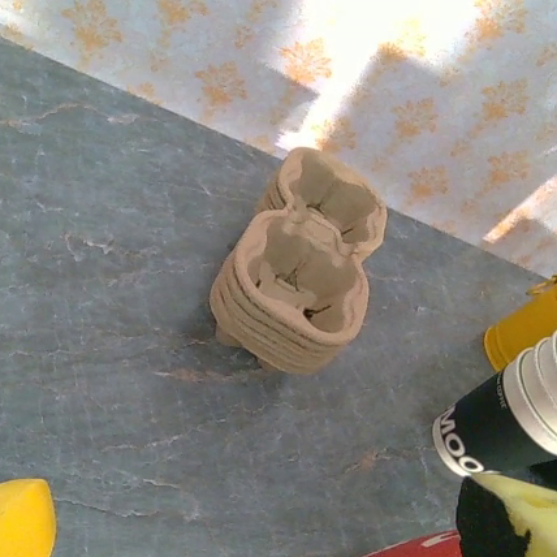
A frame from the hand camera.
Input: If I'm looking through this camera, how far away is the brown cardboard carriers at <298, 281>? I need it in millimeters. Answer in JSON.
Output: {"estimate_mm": 419}
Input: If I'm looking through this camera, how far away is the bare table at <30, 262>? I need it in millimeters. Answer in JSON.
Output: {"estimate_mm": 381}
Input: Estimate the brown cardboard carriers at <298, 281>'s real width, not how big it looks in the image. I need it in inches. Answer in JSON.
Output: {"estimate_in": 4.2}
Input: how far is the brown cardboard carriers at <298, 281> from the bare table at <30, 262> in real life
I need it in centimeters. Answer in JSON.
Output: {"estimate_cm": 20.8}
